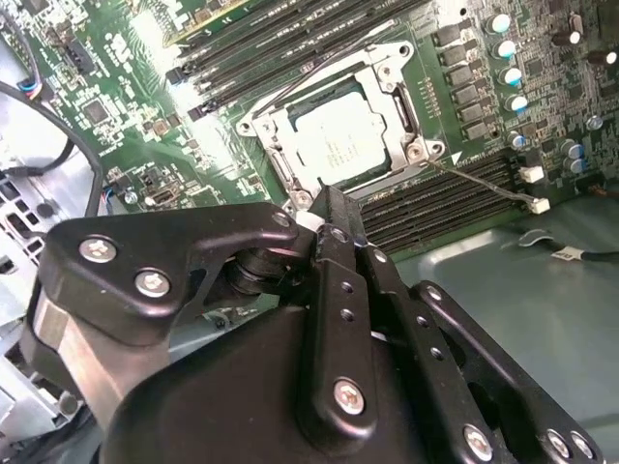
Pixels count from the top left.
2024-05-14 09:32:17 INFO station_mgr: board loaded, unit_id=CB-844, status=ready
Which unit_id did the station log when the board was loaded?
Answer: The logged unit_id is CB-844.
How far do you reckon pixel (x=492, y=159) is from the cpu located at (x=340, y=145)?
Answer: ~87 millimetres
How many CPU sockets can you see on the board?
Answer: There is one CPU socket in view.
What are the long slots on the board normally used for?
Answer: Holding memory (RAM) modules
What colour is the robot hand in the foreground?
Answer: Mostly black
